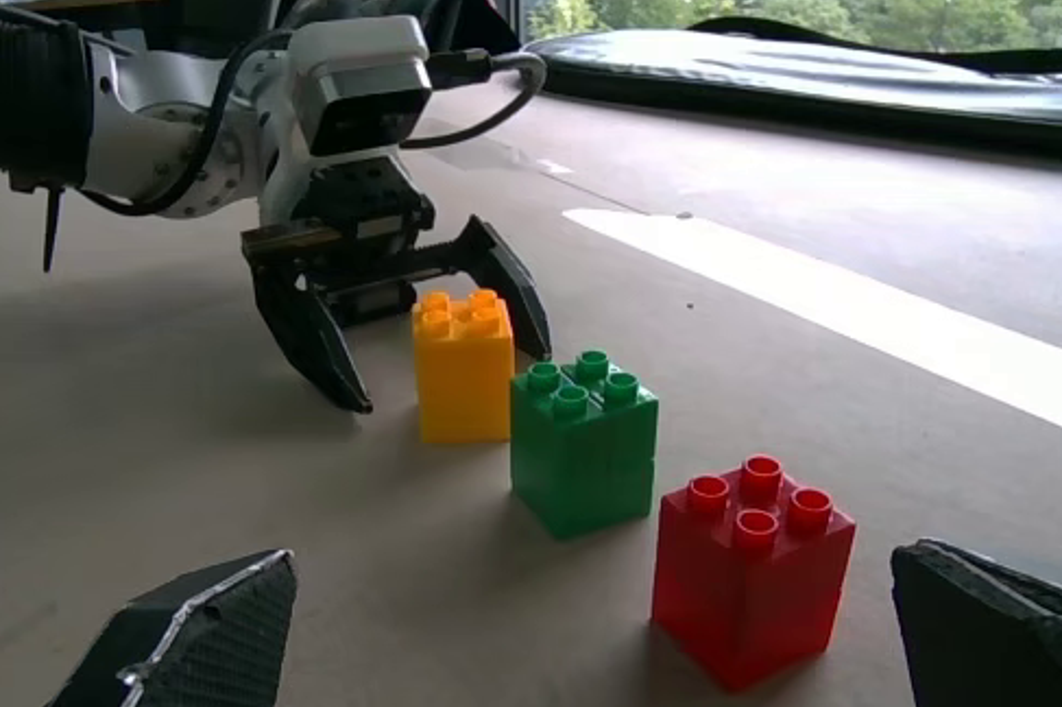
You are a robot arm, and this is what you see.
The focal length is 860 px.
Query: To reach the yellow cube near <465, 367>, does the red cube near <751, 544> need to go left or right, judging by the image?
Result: left
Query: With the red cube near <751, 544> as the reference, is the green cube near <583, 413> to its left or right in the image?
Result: left
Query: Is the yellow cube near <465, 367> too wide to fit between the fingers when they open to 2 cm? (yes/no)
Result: yes
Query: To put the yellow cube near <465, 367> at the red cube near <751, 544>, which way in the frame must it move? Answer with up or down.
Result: down
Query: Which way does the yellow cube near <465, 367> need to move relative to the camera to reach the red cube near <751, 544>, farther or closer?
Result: closer
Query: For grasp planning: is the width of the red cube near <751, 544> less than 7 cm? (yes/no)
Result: yes
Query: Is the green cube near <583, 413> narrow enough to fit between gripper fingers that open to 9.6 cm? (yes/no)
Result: yes
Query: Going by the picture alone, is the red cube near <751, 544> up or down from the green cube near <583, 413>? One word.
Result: down
